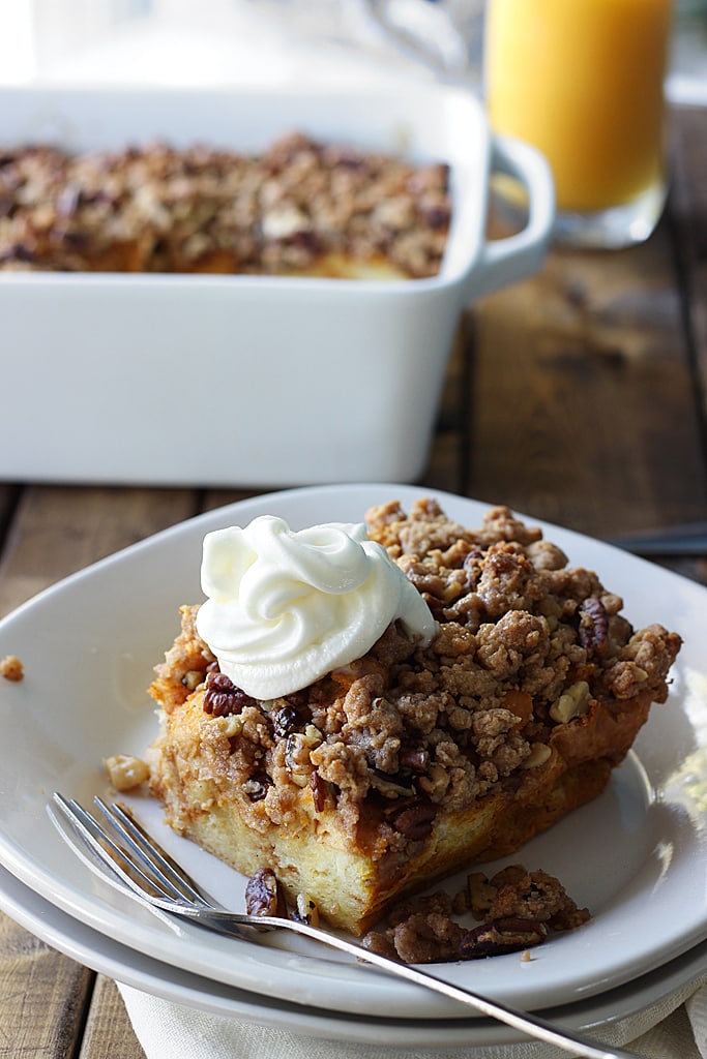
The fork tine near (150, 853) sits 0.400 m from the camera.
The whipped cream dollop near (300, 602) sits 0.387 m from the camera.
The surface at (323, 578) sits 0.384 m from the camera.
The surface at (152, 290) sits 0.510 m from the camera.
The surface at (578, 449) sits 0.594 m from the camera.
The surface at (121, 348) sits 0.522 m from the camera.
